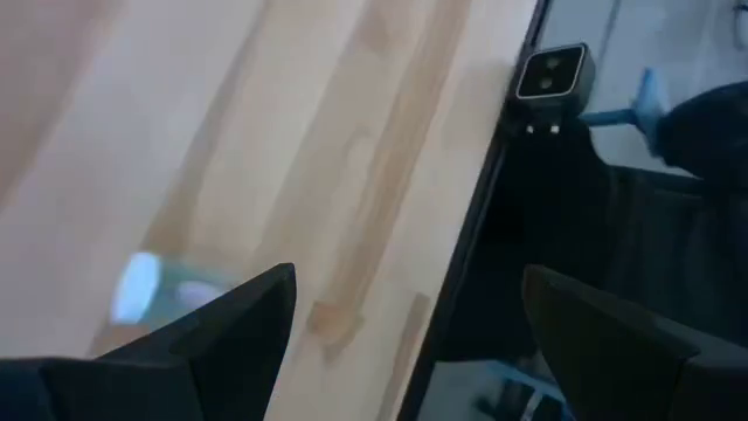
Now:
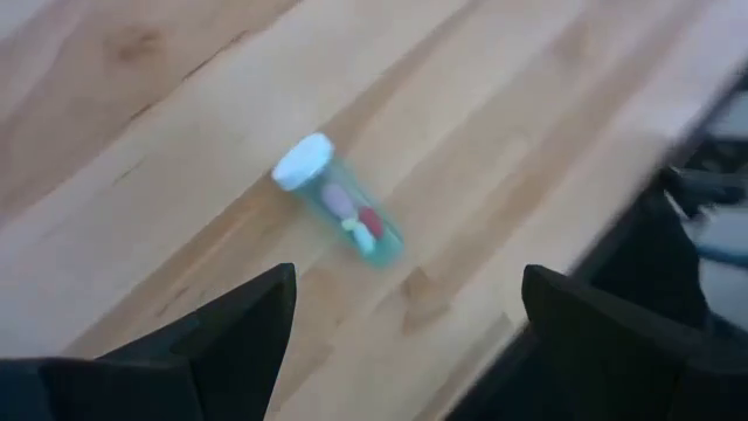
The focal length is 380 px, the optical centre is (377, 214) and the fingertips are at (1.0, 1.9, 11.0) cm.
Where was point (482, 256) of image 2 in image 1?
[373, 260]
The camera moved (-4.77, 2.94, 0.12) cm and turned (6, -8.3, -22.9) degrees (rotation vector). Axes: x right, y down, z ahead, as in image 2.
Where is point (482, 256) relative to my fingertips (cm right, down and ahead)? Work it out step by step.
Same point in image 1: (373, 260)
Lens distortion: small
With the camera's turn undone = (373, 260) rotated by (-6, 8.3, 22.9) degrees = (401, 306)
Parallax in x = 401 - 482 = -81 px
Pixels from centre = 401 - 377 = 24 px
Depth = (focal length * move right - pixels from centre * move ahead) / parallax = (380 * (-4.77) - 24 * 0.12) / (-81) = (-1812.6 - 2.88) / (-81) = -1815.48 / (-81) = 22.4 cm
Right of the camera = (x - centre x) * depth / focal length = (482 - 377) * 22.4 / 380 = 6.2 cm
Down from the camera = (y - centre y) * depth / focal length = (256 - 214) * 22.4 / 380 = 2.5 cm
From the fingertips = (right, down, depth) - fingertips = (6.2, 2.5, 22.4) - (1.0, 1.9, 11.0) = (5.2, 0.6, 11.4) cm
Would closing now pinch that exact spot? no
